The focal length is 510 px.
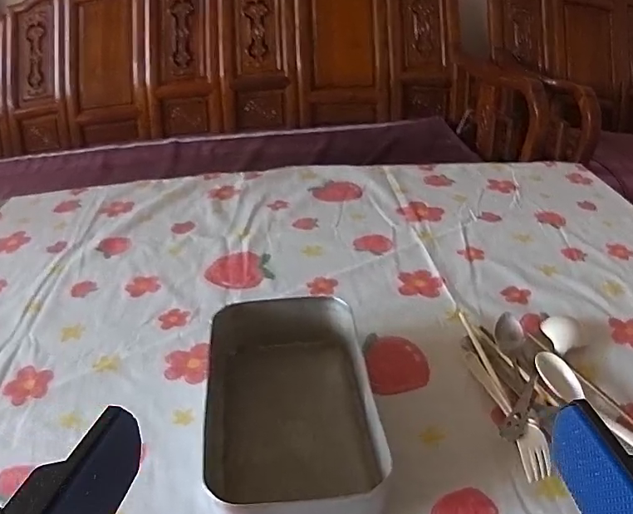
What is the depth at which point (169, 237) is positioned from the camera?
26.43 inches

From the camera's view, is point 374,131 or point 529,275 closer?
point 529,275

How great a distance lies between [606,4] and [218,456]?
172.8 centimetres

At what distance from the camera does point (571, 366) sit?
417 millimetres

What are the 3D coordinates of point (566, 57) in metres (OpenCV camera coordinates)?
(0.788, -0.643, 1.405)

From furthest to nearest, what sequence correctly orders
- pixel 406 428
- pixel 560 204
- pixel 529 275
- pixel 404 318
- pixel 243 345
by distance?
pixel 560 204 > pixel 529 275 > pixel 404 318 > pixel 243 345 > pixel 406 428

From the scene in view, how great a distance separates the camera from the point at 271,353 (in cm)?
47.0

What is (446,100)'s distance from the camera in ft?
4.740

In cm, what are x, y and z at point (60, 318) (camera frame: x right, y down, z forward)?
(-29.1, 6.8, 52.6)

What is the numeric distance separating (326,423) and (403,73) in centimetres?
124.2

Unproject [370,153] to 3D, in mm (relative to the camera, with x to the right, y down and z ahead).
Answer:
(130, -255, 1234)

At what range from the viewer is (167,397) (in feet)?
1.399

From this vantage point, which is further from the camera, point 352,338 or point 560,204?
point 560,204

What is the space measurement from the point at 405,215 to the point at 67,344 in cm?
47.0

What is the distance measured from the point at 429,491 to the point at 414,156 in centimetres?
96.9

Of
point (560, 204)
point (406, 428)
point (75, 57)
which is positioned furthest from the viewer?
point (75, 57)

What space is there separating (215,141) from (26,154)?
0.629 metres

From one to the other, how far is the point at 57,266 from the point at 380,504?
51.8 cm

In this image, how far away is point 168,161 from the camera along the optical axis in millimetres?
1242

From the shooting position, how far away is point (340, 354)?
0.466 metres

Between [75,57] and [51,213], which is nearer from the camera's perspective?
[51,213]

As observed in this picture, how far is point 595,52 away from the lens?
4.580ft

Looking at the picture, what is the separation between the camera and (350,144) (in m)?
1.288
